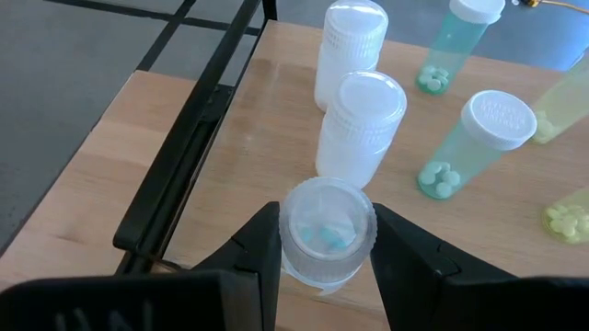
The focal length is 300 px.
Operator: in camera coordinates (x forward, y right, z up), what is the position of the white bottle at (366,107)? use centimetres.
Robot: 11.8, 2.8, 2.4
